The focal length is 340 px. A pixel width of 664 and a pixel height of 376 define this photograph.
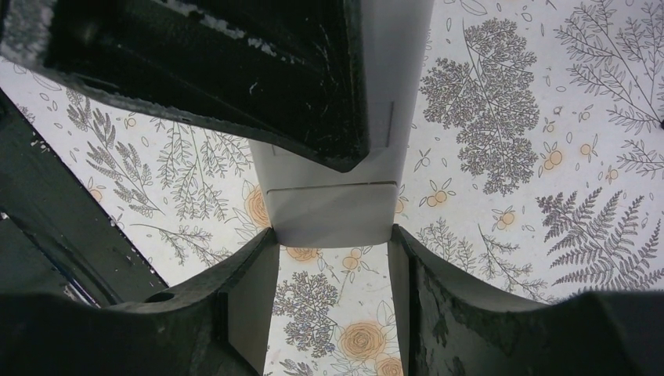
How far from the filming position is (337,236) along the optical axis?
14.0cm

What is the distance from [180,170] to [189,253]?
0.069 meters

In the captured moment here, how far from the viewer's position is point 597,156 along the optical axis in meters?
0.267

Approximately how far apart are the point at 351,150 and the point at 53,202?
27.8 cm

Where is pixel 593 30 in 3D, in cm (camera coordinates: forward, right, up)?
(24.5, 18.9, 11.8)

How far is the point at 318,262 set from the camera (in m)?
0.281

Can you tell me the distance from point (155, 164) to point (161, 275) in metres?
0.093

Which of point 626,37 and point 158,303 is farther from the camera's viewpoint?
point 626,37

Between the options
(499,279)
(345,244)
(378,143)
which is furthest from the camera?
(499,279)

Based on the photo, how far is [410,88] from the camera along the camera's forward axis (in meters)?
0.098

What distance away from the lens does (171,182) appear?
0.262 metres

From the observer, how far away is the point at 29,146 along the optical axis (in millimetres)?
251

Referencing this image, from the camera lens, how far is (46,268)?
0.270m

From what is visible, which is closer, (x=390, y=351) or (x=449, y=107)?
(x=449, y=107)

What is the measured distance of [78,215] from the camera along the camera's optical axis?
265 mm

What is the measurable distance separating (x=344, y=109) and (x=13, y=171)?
0.298m

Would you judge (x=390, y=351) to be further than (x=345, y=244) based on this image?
Yes

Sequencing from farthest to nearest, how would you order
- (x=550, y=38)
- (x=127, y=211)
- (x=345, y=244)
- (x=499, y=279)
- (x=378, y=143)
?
(x=499, y=279) → (x=127, y=211) → (x=550, y=38) → (x=345, y=244) → (x=378, y=143)

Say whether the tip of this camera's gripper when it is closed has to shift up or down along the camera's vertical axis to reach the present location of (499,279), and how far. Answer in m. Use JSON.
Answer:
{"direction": "down", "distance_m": 0.057}

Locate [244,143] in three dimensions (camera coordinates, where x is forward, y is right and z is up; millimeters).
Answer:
(256, -68, 36)

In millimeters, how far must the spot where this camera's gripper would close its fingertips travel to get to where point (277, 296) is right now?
163

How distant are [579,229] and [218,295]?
1.018 ft

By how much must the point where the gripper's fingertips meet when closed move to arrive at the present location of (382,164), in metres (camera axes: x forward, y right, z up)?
(-0.033, 0.017, 0.028)

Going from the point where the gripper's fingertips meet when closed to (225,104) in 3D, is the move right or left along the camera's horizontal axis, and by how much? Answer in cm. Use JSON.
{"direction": "left", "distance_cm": 2.5}

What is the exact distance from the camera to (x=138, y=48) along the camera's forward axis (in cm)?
6.7

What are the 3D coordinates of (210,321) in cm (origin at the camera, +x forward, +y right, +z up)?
(6.6, -2.4, -2.5)

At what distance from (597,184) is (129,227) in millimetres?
380
